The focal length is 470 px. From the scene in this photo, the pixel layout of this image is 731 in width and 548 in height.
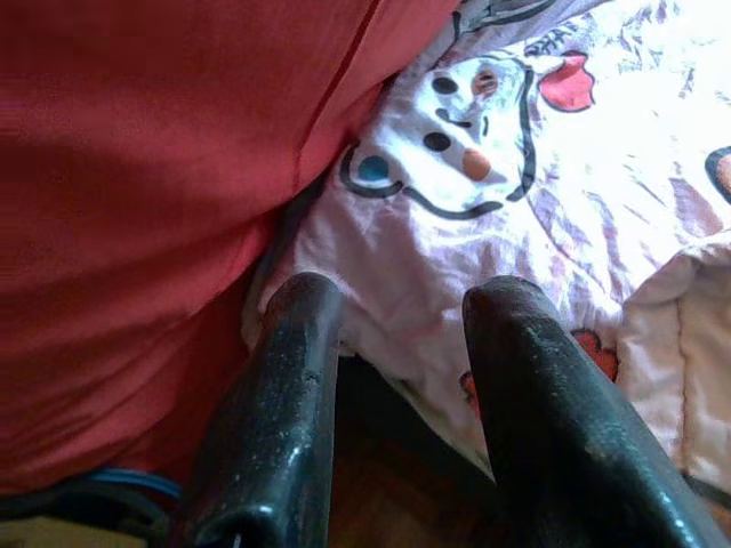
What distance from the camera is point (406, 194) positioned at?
37.6cm

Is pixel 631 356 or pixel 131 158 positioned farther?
pixel 631 356

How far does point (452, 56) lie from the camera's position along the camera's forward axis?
0.451 metres

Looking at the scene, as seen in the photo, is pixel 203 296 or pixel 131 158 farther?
pixel 203 296

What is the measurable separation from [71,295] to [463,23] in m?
0.437

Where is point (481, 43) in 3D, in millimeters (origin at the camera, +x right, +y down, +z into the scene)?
(119, -238, 472)

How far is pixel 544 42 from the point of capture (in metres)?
0.454

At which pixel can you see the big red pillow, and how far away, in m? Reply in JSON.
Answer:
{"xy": [150, 193], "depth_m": 0.184}

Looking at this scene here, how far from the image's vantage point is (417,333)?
368 mm

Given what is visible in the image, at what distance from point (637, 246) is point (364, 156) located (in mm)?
233

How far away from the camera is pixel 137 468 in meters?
0.446

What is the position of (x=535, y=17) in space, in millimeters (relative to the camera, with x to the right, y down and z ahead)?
(189, -287, 510)

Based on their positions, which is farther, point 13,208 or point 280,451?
point 13,208

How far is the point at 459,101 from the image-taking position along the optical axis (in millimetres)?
413

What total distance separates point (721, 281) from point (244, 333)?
0.405 meters

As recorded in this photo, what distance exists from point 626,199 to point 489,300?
1.172ft

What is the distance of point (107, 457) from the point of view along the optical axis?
1.310ft

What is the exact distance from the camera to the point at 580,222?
367 mm
